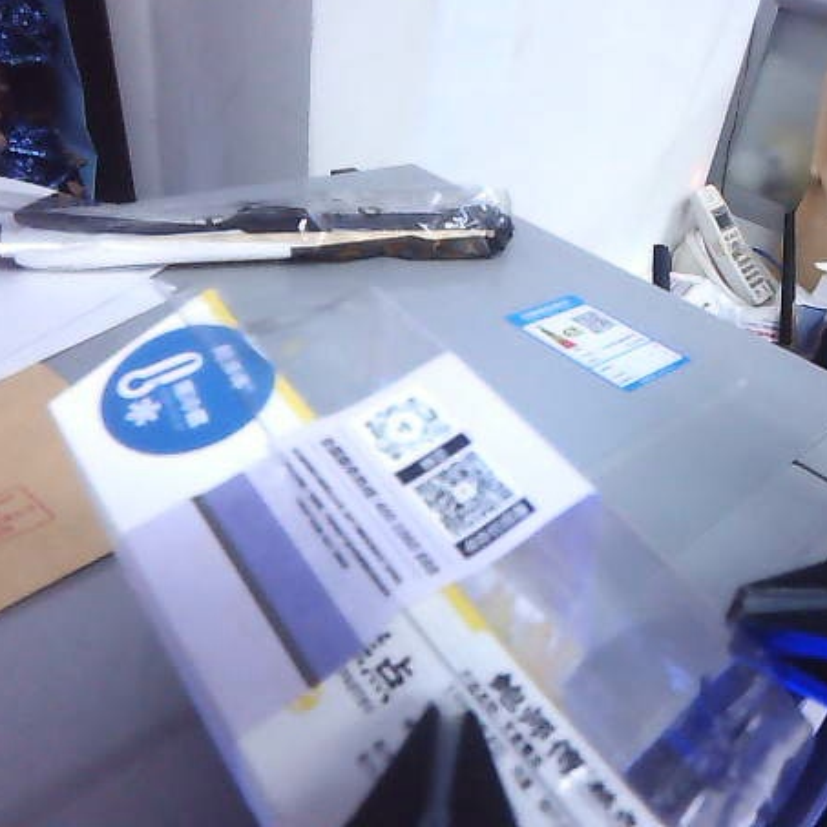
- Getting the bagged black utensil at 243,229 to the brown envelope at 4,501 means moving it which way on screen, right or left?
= left
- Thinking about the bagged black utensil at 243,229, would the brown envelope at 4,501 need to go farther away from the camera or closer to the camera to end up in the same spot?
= farther
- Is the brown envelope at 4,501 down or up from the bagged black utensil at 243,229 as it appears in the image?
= down
